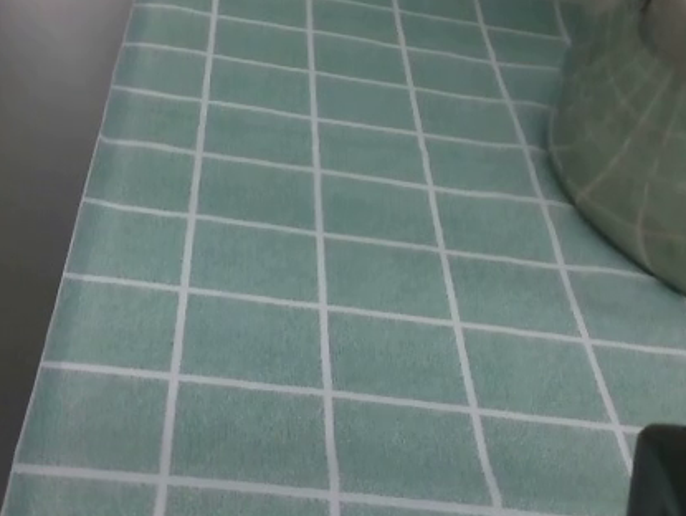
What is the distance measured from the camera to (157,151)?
39.1 cm

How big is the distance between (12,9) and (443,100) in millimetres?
267

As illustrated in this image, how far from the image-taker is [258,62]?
45.9cm

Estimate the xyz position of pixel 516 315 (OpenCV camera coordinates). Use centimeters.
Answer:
(6.2, 2.0, 36.0)

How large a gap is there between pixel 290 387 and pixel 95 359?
60 mm

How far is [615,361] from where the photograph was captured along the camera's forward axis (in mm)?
352

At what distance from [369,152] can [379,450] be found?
0.159m

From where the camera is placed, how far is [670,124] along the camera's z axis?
0.368m

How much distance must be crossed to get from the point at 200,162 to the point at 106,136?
39mm

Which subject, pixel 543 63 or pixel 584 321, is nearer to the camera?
pixel 584 321

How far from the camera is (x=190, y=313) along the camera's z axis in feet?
1.072

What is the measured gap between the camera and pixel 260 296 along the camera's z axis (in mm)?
340

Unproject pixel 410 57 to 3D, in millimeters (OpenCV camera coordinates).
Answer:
(33, -99, 493)

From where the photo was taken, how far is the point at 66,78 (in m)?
0.601

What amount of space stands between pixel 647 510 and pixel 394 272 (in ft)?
0.849

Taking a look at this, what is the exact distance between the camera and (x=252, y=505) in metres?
0.275

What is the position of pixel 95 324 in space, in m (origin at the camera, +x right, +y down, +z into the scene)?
(-0.078, 0.021, 0.314)

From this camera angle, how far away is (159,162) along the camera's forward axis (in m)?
0.385

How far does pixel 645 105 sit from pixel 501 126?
92 mm

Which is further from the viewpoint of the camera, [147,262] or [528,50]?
[528,50]

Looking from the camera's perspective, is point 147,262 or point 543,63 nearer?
point 147,262
